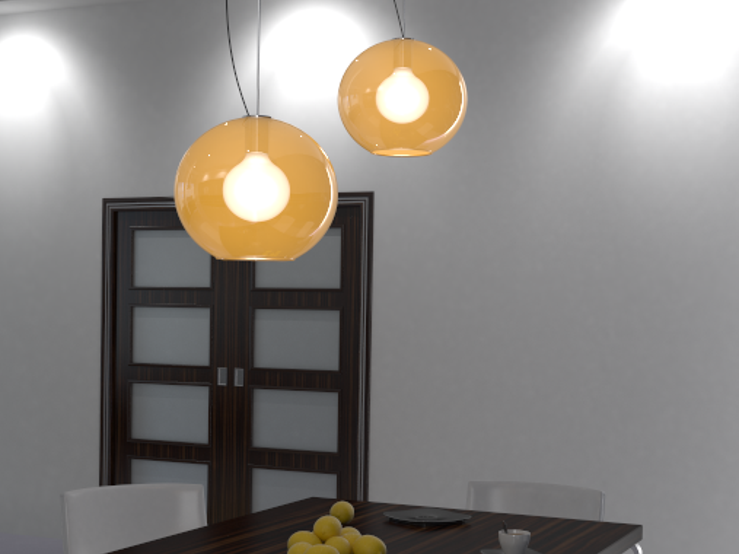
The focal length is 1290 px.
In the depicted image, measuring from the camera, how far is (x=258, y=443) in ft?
23.8

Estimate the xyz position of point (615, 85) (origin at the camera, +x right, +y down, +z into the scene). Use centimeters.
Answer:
(121, -94, 646)

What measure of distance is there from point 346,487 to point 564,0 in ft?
9.17

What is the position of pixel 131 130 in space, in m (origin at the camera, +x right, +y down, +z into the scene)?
(-1.39, -0.86, 7.62)

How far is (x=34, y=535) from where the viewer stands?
784cm

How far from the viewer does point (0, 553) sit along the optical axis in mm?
7277

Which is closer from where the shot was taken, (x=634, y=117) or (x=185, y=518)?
(x=185, y=518)

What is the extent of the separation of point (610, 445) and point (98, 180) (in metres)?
3.41

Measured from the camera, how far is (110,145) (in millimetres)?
7685

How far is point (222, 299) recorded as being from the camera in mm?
7365

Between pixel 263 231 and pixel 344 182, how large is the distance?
4.36 metres

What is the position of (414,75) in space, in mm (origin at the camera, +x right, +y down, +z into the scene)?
(118, -529, 3437)

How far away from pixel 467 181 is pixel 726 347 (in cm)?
157

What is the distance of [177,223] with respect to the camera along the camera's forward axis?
295 inches

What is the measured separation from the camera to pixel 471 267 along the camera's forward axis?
22.1 ft

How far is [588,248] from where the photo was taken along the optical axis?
6486 millimetres

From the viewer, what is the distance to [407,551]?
3386mm

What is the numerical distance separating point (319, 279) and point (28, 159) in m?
2.11

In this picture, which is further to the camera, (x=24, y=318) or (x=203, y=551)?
(x=24, y=318)

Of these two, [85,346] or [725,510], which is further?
[85,346]

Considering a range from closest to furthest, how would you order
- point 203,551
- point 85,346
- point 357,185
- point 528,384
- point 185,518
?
1. point 203,551
2. point 185,518
3. point 528,384
4. point 357,185
5. point 85,346

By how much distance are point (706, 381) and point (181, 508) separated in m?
2.90

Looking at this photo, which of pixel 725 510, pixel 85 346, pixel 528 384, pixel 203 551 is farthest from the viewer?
pixel 85 346
